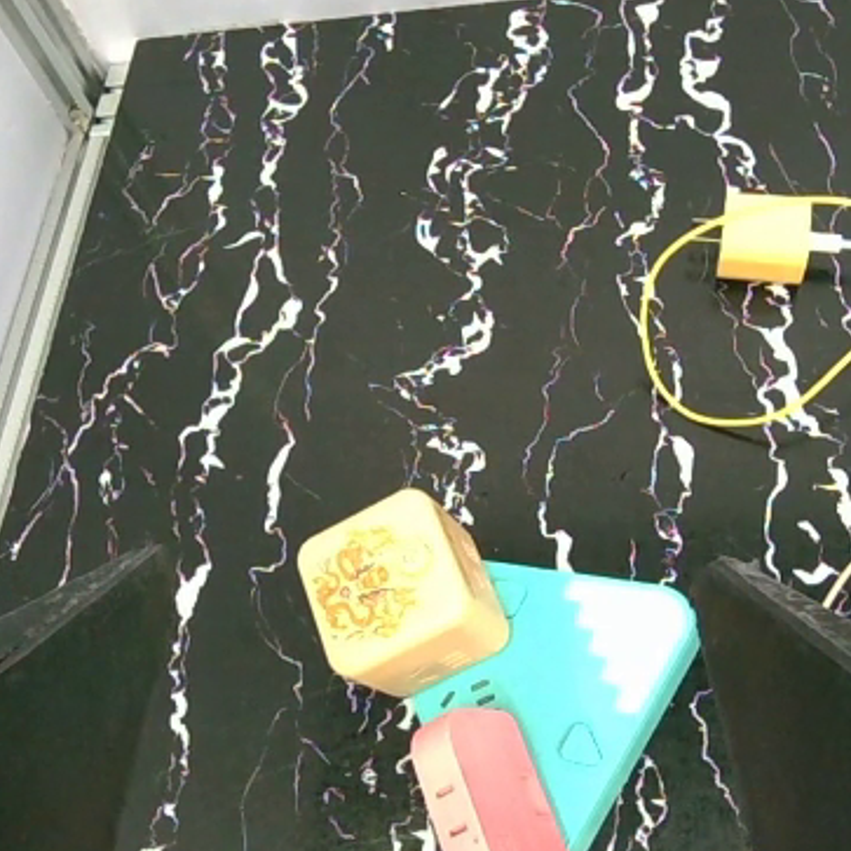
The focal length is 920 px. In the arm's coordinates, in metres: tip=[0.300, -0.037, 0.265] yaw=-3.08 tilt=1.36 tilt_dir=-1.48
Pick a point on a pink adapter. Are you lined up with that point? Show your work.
Pink adapter: at (493, 814)
Spot straight below the gripper: (521, 777)
Offset right in the image ≈ -0.008 m
Offset up in the image ≈ -0.016 m
Image right, in the arm's axes = (cos(yaw), sin(yaw)) = (cos(-3.08), sin(-3.08)) = (-0.998, -0.062)
Image up, in the arm's axes = (-sin(yaw), cos(yaw)) = (0.062, -0.998)
Move = offset right * image right + offset up * image up = -0.008 * (-0.998, -0.062) + (-0.016) * (0.062, -0.998) = (0.007, 0.016) m
New position = tip + move = (0.300, -0.037) + (0.007, 0.016) = (0.307, -0.021) m
Distance to move = sqrt(0.007^2 + 0.016^2) = 0.017 m
Lined up (within 0.02 m)? 0.017 < 0.02, so yes
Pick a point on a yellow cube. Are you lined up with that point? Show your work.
Yellow cube: at (404, 603)
Spot straight below the gripper: (521, 777)
Offset right in the image ≈ -0.037 m
Offset up in the image ≈ 0.053 m
Image right, in the arm's axes = (cos(yaw), sin(yaw)) = (cos(-3.08), sin(-3.08)) = (-0.998, -0.062)
Image up, in the arm's axes = (-sin(yaw), cos(yaw)) = (0.062, -0.998)
Move = offset right * image right + offset up * image up = -0.037 * (-0.998, -0.062) + 0.053 * (0.062, -0.998) = (0.040, -0.051) m
New position = tip + move = (0.300, -0.037) + (0.040, -0.051) = (0.340, -0.088) m
Distance to move = sqrt(0.040^2 + (-0.051)^2) = 0.065 m
Lined up (within 0.02 m)? 0.065 >= 0.02, so no
